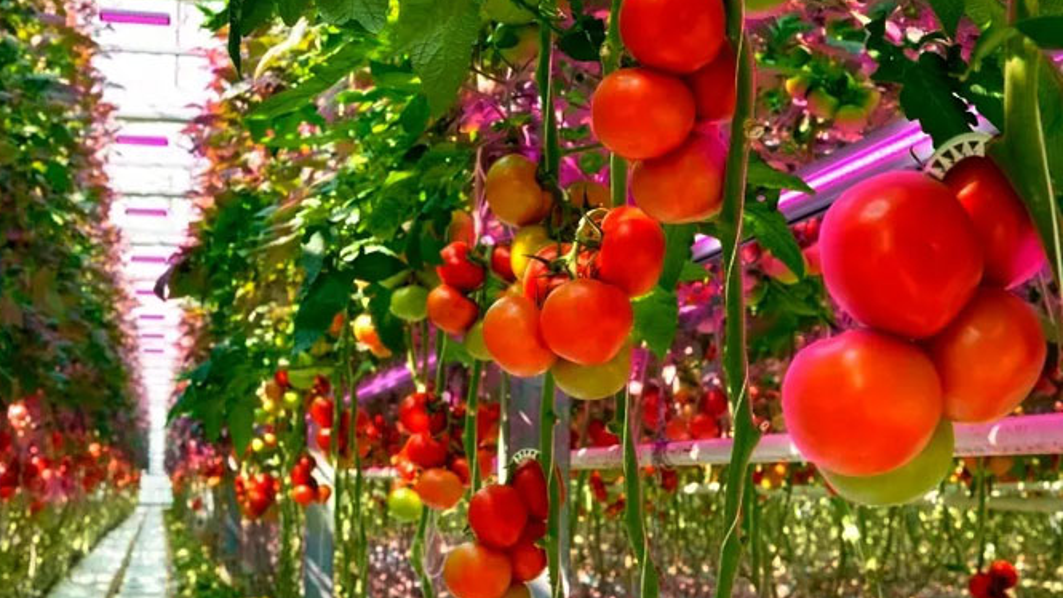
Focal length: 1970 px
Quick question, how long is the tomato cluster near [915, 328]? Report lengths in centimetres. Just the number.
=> 16.7
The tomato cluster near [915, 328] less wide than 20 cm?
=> Yes.
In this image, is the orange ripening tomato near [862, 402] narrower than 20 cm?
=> Yes.
